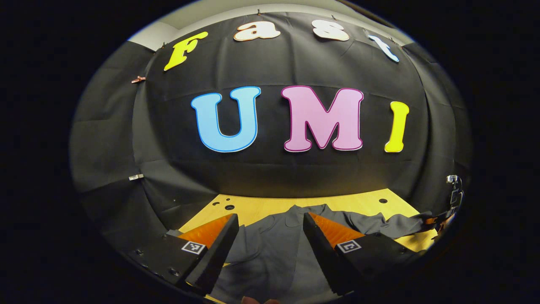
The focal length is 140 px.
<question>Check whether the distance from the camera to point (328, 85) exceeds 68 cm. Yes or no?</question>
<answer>no</answer>
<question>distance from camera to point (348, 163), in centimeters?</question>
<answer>That's 56.0 cm.</answer>
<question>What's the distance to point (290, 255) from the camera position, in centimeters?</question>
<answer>I'd estimate 28.6 cm.</answer>
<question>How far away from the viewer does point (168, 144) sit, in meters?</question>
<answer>Roughly 0.618 m.</answer>
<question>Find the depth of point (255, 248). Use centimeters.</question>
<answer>Maybe 33.3 cm.</answer>
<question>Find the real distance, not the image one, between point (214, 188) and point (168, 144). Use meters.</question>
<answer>Close to 0.401 m.</answer>
